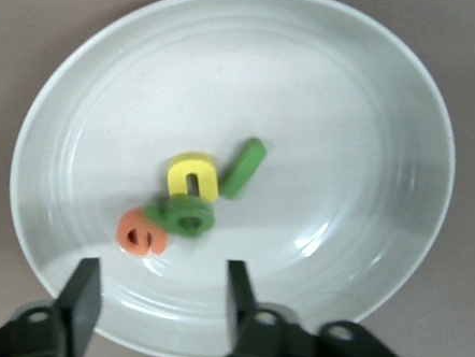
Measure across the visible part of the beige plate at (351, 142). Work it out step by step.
Real span ≈ 19.2 cm
Opposite edges: (17, 234), (444, 104)
Apparent span = √((444 − 17)² + (234 − 104)²) = 446 px
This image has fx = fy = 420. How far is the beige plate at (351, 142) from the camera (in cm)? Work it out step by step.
Depth = focal length × real span / apparent span = 420 × 19.2 / 446 = 18.1 cm
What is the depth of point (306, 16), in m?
0.16
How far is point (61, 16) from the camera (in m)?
0.17
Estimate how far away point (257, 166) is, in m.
0.20
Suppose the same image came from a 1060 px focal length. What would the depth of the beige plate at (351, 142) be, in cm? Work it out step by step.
Depth = focal length × real span / apparent span = 1060 × 19.2 / 446 = 45.6 cm
